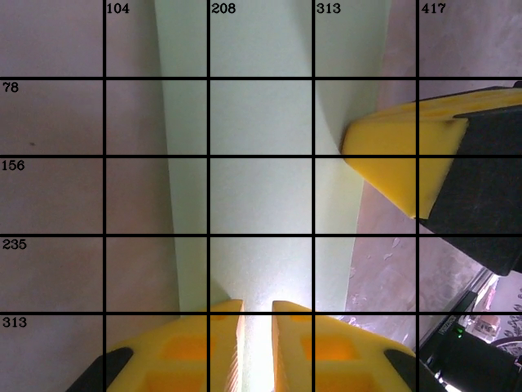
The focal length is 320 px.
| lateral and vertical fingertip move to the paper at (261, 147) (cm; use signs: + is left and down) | (0, -4) |
